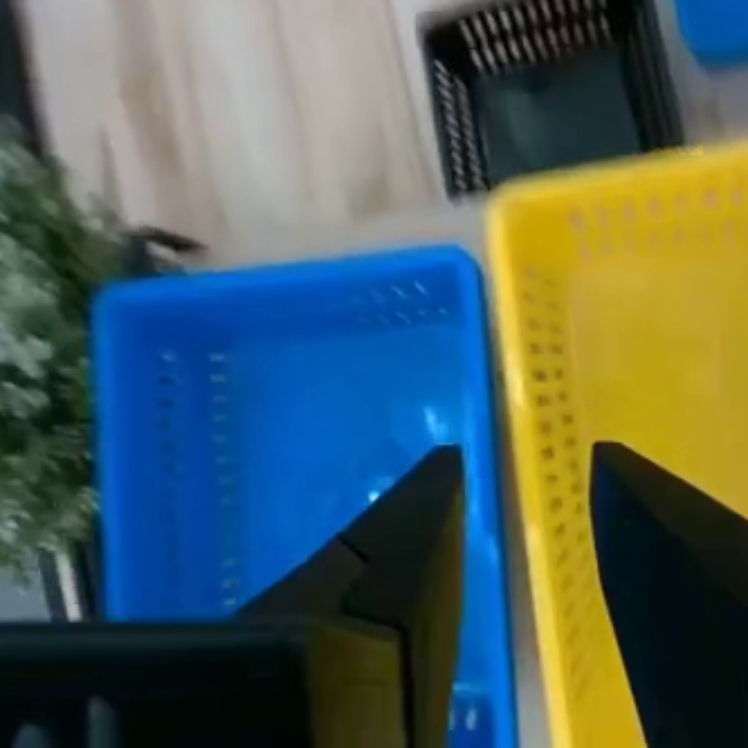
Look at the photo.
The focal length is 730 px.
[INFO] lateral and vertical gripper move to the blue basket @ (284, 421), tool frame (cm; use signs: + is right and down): -7.3, 5.8
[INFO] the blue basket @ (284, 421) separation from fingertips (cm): 16.8
